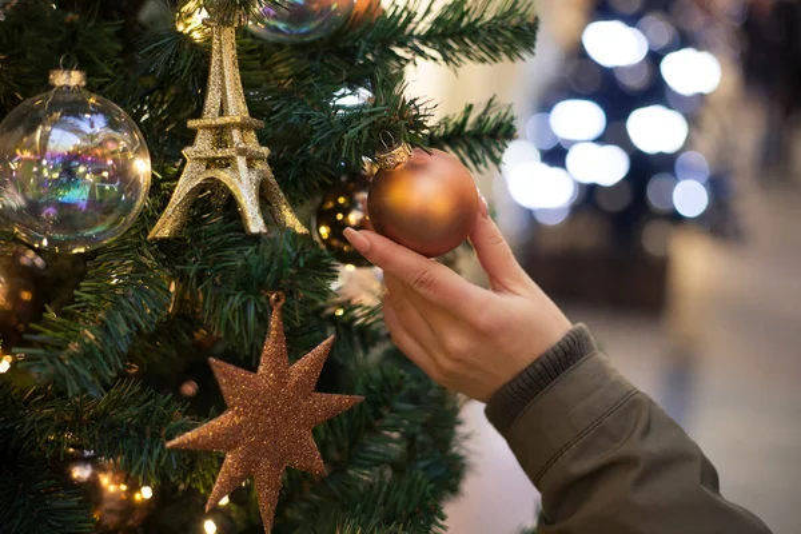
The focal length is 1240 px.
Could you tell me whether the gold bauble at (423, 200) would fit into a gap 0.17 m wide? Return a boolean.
True

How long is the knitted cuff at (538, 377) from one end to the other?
0.091 m.

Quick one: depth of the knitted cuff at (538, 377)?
0.848 m.

